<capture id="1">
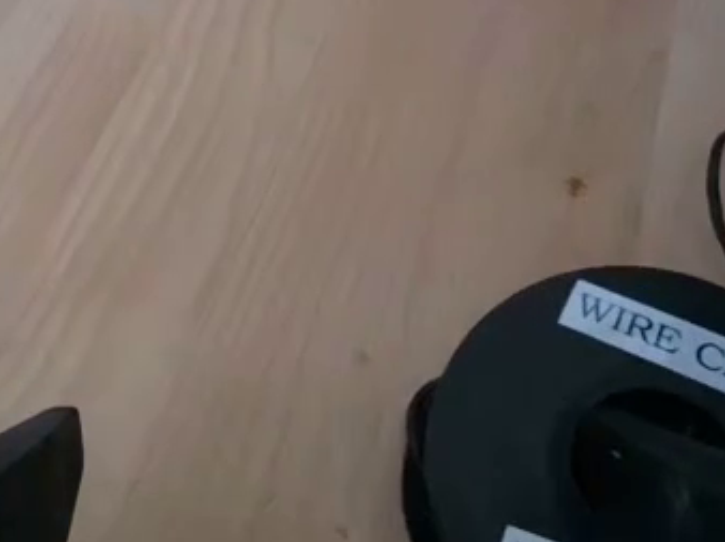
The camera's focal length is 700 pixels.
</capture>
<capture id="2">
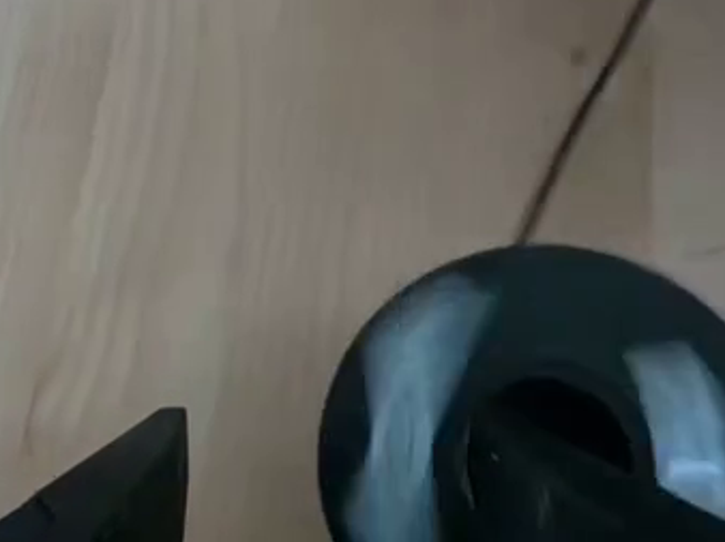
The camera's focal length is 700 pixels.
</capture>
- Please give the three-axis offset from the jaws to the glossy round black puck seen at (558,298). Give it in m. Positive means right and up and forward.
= [0.036, 0.021, 0.007]
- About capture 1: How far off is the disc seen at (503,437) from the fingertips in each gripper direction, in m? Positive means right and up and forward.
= [0.025, 0.004, -0.006]
